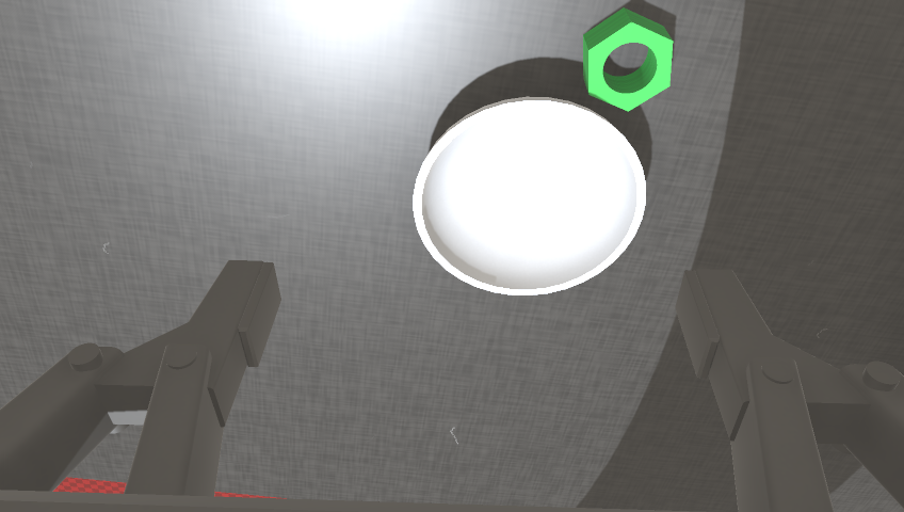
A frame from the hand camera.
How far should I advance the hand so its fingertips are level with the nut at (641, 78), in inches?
Moving straight along its axis, the tool tip reaches the level of the nut at (641, 78) after 4.6 inches.
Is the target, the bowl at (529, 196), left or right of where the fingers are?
For alignment with the bowl at (529, 196), the direction of travel is right.
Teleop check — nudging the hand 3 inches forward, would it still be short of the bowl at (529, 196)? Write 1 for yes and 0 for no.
1
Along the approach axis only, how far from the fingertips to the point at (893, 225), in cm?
To be level with the point at (893, 225), the gripper must still advance 12.6 centimetres.
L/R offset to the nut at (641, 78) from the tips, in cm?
Seen from the wrist camera, the nut at (641, 78) is offset from the fingertips by 5.3 centimetres right.
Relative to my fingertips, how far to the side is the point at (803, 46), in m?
Centering the tool tip on the point at (803, 46) calls for a sideways translation of 0.105 metres right.
